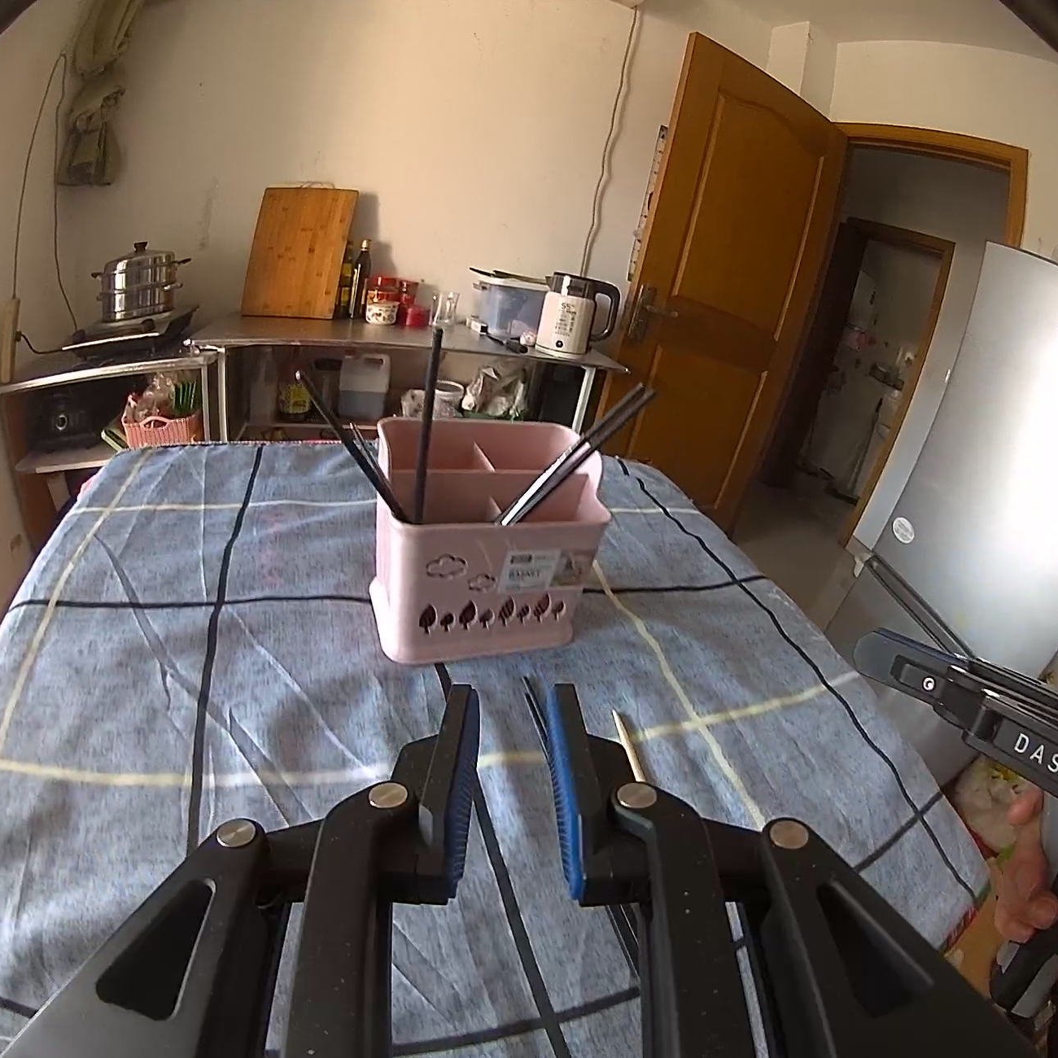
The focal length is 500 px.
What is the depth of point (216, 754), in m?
0.238
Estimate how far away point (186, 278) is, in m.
1.137
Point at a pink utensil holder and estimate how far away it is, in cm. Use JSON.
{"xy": [462, 585], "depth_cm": 31.8}
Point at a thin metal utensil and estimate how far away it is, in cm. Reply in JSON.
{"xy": [625, 409], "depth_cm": 27.3}
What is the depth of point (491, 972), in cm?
17.9
